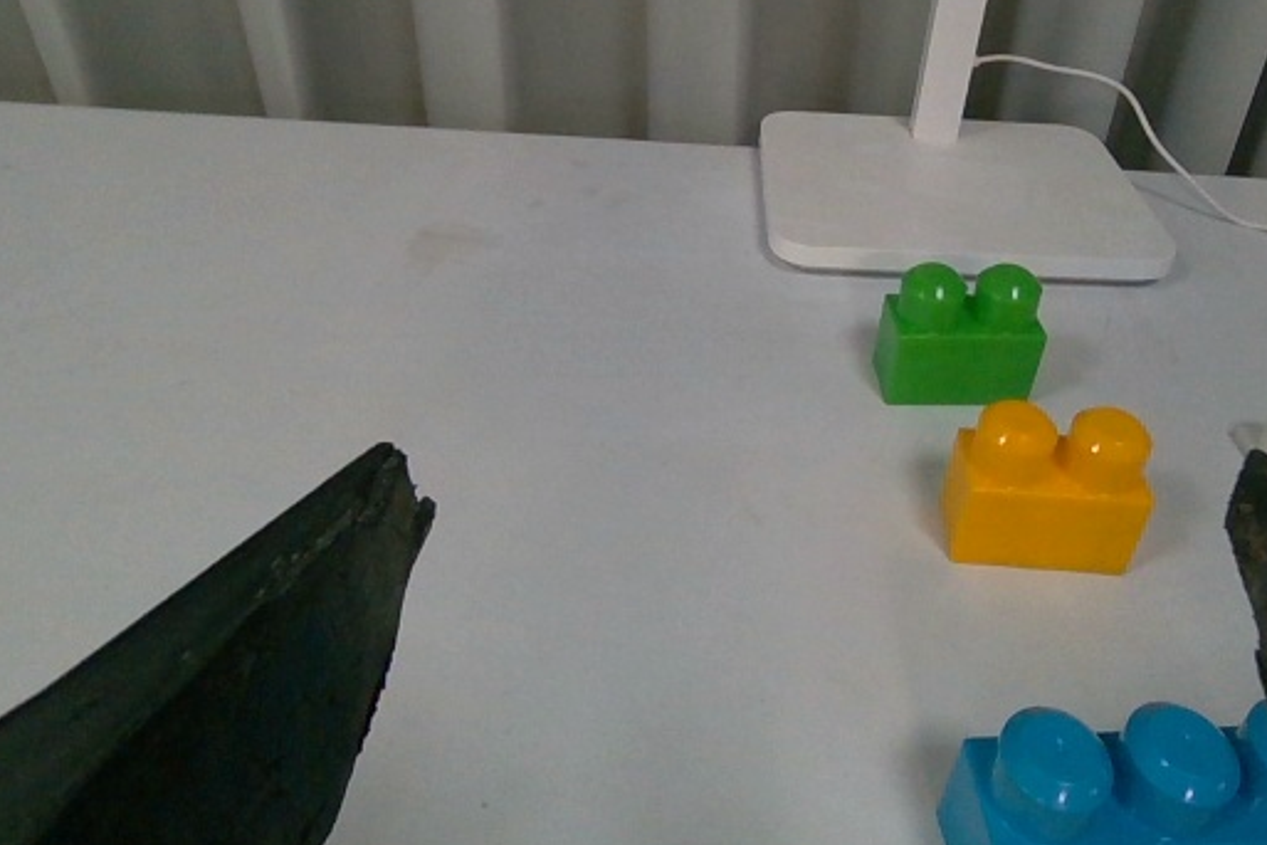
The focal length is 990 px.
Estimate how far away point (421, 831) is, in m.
0.265
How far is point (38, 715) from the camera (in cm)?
6.4
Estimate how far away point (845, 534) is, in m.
0.362
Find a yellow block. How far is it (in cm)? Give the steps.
Position in the image: (1031, 500)
Edges: (947, 478), (1152, 493)
Span in pixels = sqrt((1152 - 947)^2 + (493 - 478)^2) = 206 px
Real span ≈ 6.8 cm
Depth = focal length * real span / span in pixels = 990 * 6.8 / 206 = 32.7 cm
